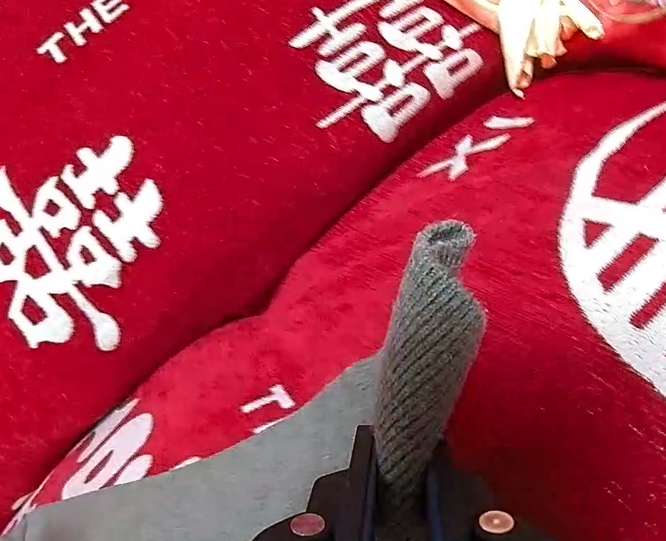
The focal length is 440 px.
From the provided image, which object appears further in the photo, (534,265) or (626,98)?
(626,98)

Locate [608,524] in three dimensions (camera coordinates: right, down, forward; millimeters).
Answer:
(87, 80, 103)

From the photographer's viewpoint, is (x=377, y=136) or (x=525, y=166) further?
(x=377, y=136)

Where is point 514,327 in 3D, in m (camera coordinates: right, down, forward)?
(0.082, 0.025, 0.185)

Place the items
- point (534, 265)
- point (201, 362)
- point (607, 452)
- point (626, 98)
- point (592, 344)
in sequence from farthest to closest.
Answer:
point (201, 362) > point (626, 98) > point (534, 265) > point (592, 344) > point (607, 452)

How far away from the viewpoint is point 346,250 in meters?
0.353

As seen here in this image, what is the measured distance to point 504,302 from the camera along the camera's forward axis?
7.80 inches

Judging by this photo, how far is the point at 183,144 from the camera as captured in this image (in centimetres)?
36.0

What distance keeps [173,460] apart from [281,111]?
0.289 meters

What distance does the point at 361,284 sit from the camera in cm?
30.4

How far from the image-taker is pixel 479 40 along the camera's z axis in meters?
0.373

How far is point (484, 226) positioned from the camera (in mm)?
253

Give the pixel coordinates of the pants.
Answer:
(159, 527)

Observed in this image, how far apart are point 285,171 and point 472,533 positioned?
34.0 cm

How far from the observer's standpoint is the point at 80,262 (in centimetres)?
34.4

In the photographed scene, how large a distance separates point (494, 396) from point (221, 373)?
22.9cm

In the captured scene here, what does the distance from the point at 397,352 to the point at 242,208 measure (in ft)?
0.991

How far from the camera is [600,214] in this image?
0.198m
